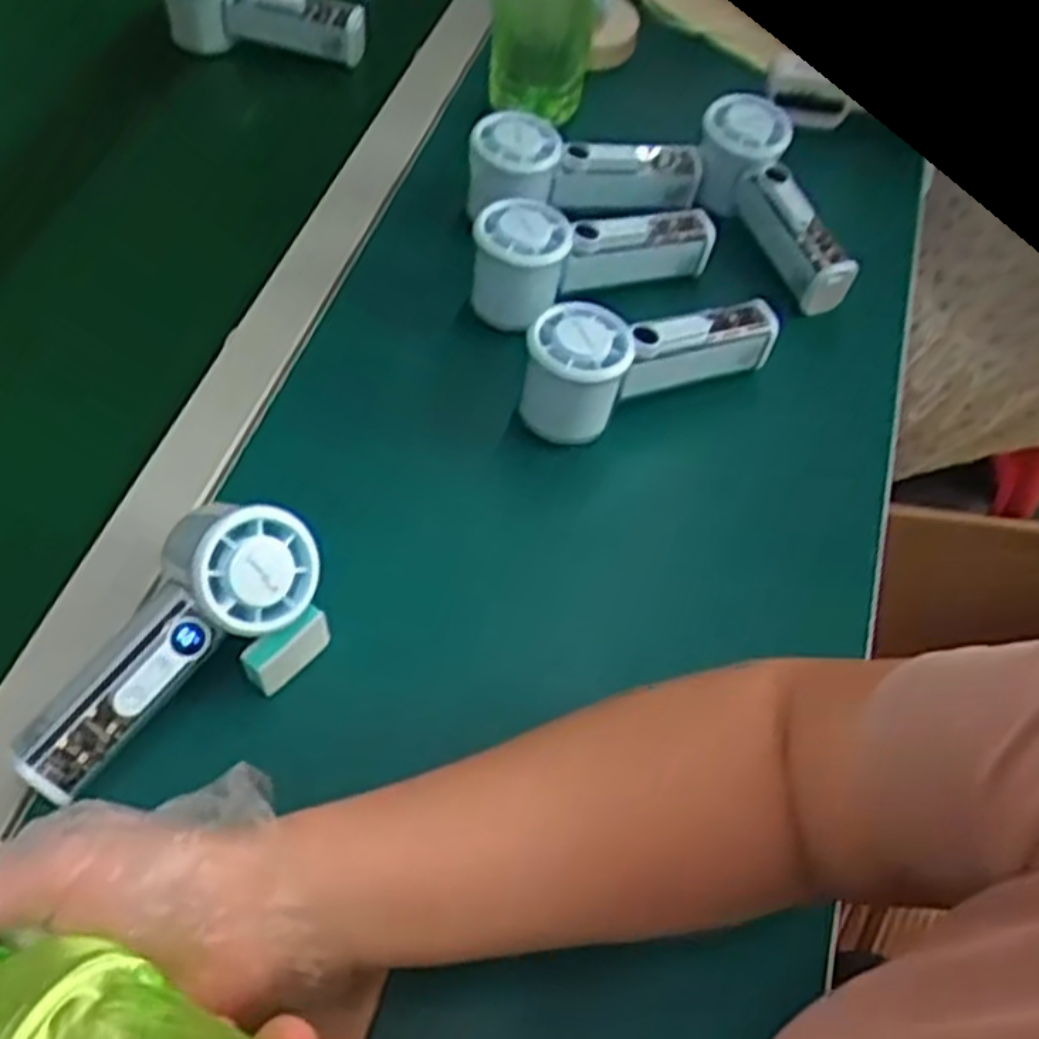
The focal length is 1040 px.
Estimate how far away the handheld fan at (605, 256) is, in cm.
63.8
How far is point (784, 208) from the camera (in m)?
0.658
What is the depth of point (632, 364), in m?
0.573
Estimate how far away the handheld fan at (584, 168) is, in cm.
68.8
